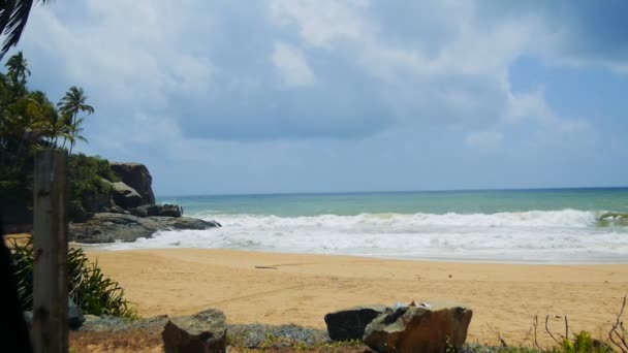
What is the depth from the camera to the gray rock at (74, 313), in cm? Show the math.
Opposite edges: (71, 298), (71, 329)
Actual size across the view: about 40.0 cm
Size in pixels = 329 - 298 = 31 px
Focal length: about 510 px
Depth = focal length * actual size / size in pixels = 510 * 40.0 / 31 = 658.1 cm
